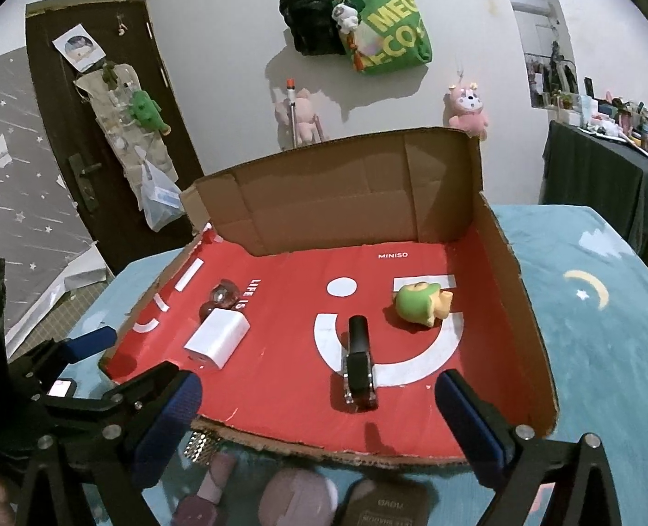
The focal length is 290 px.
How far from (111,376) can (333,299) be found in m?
0.250

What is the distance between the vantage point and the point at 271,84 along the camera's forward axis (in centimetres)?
114.3

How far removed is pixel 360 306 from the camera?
0.273m

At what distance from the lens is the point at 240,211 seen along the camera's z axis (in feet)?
1.228

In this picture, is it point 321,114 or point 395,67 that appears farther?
point 321,114

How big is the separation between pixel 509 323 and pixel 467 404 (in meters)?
0.128

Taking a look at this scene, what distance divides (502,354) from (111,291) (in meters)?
0.674

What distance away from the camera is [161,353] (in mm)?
262

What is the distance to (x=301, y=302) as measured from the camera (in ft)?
0.980

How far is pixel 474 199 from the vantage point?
0.274 m

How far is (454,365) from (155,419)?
0.655ft

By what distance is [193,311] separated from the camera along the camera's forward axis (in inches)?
12.35

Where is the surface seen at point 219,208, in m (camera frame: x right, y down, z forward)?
(-0.147, -0.080, 0.379)

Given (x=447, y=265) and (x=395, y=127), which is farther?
(x=395, y=127)

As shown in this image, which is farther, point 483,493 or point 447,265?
point 447,265

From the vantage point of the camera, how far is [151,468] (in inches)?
2.14

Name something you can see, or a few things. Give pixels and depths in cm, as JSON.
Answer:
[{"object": "round pink case", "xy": [298, 506], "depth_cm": 11.6}, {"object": "pink nail polish bottle", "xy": [206, 502], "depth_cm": 12.6}, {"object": "brown box", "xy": [384, 511], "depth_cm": 10.8}]

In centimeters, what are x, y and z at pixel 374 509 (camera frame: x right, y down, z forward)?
(3.0, 13.5, 11.1)
